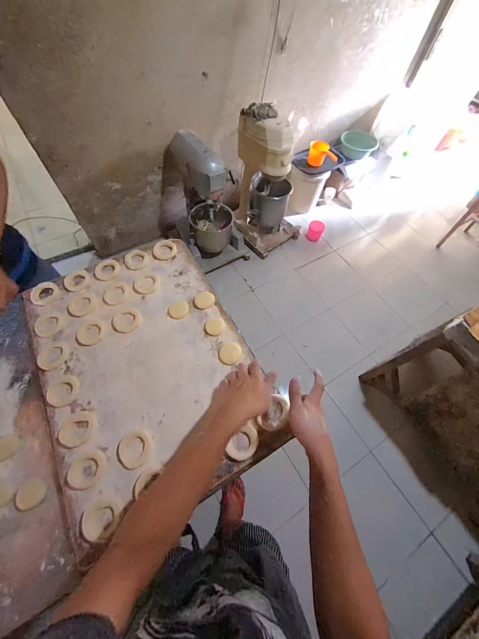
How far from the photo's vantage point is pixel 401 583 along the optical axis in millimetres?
1232

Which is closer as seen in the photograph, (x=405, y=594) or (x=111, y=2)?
(x=111, y=2)

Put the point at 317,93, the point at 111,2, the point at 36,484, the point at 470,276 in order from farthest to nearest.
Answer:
the point at 317,93, the point at 470,276, the point at 111,2, the point at 36,484

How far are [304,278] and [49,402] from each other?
1581 millimetres

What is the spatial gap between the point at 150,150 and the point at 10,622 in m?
1.842

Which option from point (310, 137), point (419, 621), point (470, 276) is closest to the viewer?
point (419, 621)

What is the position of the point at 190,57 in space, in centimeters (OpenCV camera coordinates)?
(-25.1, -133.4, 126.6)

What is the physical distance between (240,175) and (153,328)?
1.699 metres

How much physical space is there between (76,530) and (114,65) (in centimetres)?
173.8

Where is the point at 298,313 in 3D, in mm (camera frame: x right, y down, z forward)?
(401, -43, 1674)

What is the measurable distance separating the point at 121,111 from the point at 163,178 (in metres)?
0.375

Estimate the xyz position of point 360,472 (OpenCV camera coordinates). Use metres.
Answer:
(0.679, 0.860, 1.393)

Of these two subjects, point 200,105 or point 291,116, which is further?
point 291,116

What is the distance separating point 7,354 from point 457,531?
1.895m

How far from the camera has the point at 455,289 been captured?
1531 mm

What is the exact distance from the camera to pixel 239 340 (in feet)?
1.906

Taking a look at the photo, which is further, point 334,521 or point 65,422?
point 65,422

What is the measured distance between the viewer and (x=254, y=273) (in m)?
1.794

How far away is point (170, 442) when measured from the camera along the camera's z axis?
18.71 inches

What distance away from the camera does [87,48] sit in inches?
42.52

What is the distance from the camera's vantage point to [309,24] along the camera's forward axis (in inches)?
55.32

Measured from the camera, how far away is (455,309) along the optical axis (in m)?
1.520

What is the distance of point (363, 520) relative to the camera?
4.526 ft
